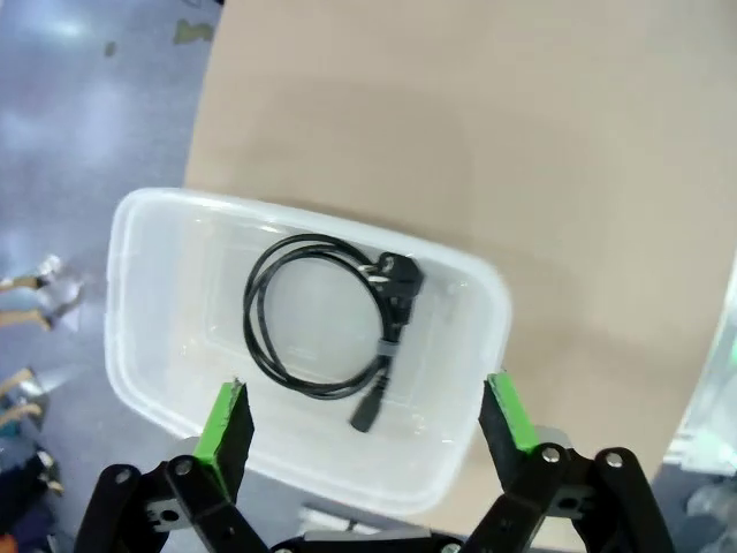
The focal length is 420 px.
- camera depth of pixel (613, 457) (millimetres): 88
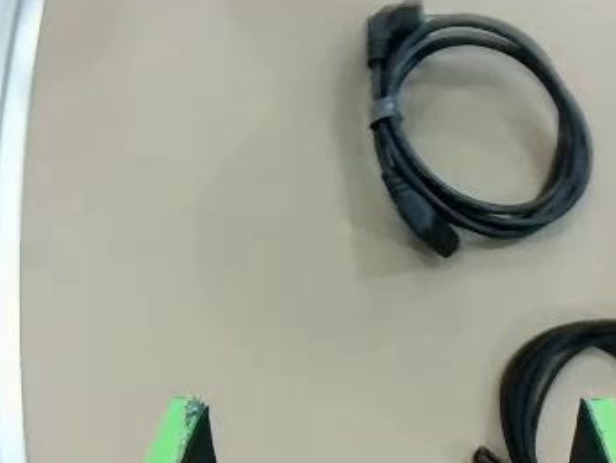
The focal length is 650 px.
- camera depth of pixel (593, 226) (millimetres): 397
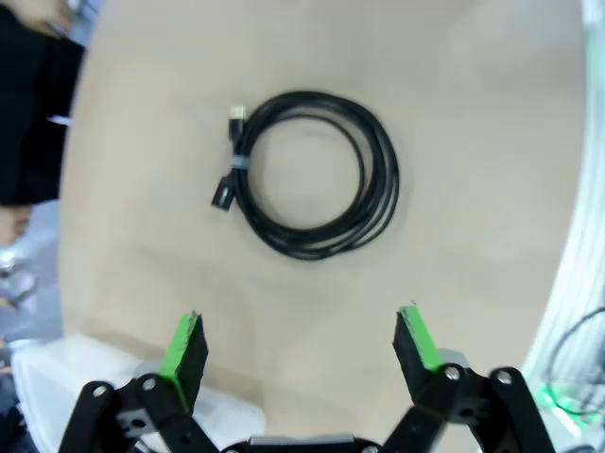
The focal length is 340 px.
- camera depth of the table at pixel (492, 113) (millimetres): 284
